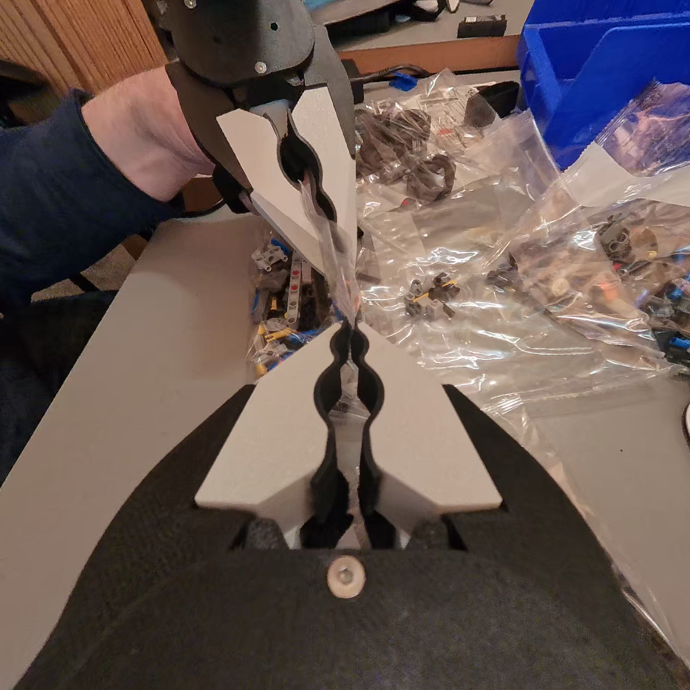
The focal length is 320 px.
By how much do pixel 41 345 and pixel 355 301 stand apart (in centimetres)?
41.9

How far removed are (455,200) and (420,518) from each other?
0.277m

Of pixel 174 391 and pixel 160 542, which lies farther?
pixel 174 391

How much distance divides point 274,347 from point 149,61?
0.540m

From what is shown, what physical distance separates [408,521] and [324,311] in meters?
0.185

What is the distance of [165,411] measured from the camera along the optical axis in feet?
0.728

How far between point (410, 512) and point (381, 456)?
13 millimetres

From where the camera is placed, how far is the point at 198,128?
0.557 ft

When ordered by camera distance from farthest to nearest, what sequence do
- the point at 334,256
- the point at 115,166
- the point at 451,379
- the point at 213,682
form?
the point at 115,166
the point at 451,379
the point at 334,256
the point at 213,682

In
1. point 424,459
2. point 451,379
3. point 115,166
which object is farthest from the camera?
point 115,166

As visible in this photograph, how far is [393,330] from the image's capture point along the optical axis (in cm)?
23.4

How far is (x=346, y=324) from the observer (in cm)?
12.7

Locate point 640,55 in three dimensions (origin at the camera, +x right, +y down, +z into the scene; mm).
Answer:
(208, -203, 228)

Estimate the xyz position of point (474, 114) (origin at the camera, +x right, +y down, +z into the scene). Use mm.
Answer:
(138, -243, 345)

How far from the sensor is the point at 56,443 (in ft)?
0.716

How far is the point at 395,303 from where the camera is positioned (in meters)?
0.246

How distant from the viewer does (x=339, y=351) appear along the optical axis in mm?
118

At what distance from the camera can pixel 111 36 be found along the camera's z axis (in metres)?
0.431

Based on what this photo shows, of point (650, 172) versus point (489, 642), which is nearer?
point (489, 642)

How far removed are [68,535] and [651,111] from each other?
1.584 feet

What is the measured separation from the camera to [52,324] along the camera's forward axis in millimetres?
398

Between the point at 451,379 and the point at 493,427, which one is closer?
the point at 493,427

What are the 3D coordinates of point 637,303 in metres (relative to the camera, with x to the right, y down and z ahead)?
(0.189, -0.026, 0.204)
